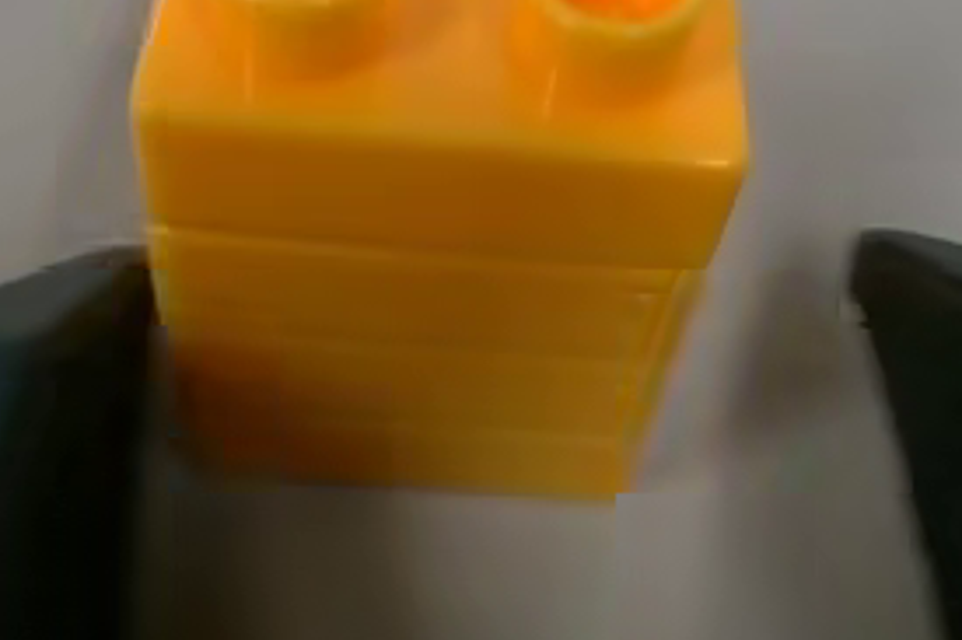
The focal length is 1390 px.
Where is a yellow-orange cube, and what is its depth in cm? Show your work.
Location: (449, 127)
Edges: (133, 83), (747, 137)
Size in pixels = √((747 − 133)² + (137 − 83)²) = 616 px
True size ≈ 3.3 cm
Depth = focal length × true size ÷ size in pixels = 1390 × 3.3 ÷ 616 = 7.4 cm
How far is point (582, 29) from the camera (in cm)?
7.1
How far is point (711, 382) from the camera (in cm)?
10.3
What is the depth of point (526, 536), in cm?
9.7
